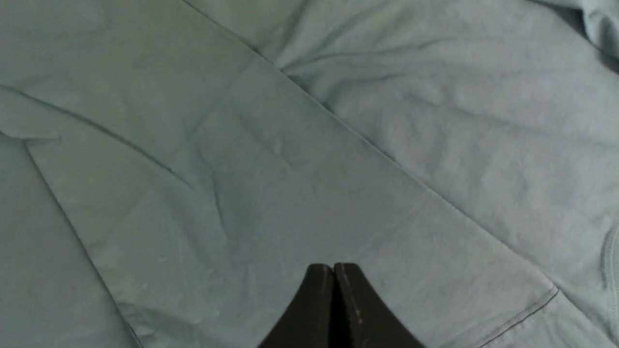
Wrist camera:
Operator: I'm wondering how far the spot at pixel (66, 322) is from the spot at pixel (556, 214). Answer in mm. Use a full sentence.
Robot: Between the spot at pixel (556, 214) and the spot at pixel (66, 322), the distance is 327mm.
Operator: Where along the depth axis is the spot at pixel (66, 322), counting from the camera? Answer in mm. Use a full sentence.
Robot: The camera's distance to the spot at pixel (66, 322) comes out to 281mm.
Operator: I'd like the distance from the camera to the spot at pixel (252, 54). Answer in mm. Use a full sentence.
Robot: The depth of the spot at pixel (252, 54) is 303mm.
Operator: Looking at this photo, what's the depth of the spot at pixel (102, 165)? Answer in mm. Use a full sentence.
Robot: The spot at pixel (102, 165) lies at roughly 296mm from the camera.
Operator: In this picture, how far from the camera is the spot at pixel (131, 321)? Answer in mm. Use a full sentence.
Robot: The camera's distance to the spot at pixel (131, 321) comes out to 272mm.
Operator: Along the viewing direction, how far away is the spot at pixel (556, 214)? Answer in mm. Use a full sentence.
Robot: The camera sees the spot at pixel (556, 214) at a depth of 293mm.
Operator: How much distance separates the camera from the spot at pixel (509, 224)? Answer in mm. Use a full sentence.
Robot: The estimated depth of the spot at pixel (509, 224) from the camera is 292mm.
